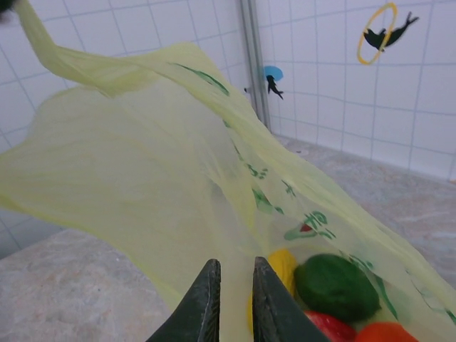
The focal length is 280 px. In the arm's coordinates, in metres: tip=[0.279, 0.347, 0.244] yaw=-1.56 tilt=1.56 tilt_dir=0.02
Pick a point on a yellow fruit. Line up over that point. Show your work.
Yellow fruit: pixel (282, 261)
Spot straight below the gripper: below the image
Offset right in the image ≈ 0.023 m
Offset up in the image ≈ 0.174 m
Image right, in the arm's axes = (cos(yaw), sin(yaw)) = (cos(-1.56), sin(-1.56)) = (0.011, -1.000)
Image up, in the arm's axes = (-sin(yaw), cos(yaw)) = (1.000, 0.011)
Move = offset right * image right + offset up * image up = 0.023 * (0.011, -1.000) + 0.174 * (1.000, 0.011) = (0.174, -0.021) m
Goal = tip + move = (0.279, 0.347) + (0.174, -0.021) = (0.453, 0.326) m
Distance to move = sqrt(0.174^2 + (-0.021)^2) = 0.175 m
Lined up before the move (within 0.02 m)? 0.175 >= 0.02, so no
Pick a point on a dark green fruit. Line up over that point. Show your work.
Dark green fruit: pixel (335, 288)
Spot straight below the gripper: below the image
Offset right in the image ≈ 0.069 m
Offset up in the image ≈ 0.129 m
Image right, in the arm's axes = (cos(yaw), sin(yaw)) = (cos(-1.56), sin(-1.56)) = (0.011, -1.000)
Image up, in the arm's axes = (-sin(yaw), cos(yaw)) = (1.000, 0.011)
Move = offset right * image right + offset up * image up = 0.069 * (0.011, -1.000) + 0.129 * (1.000, 0.011) = (0.130, -0.068) m
Goal = tip + move = (0.279, 0.347) + (0.130, -0.068) = (0.409, 0.279) m
Distance to move = sqrt(0.130^2 + (-0.068)^2) = 0.147 m
Lined up before the move (within 0.02 m)? 0.147 >= 0.02, so no
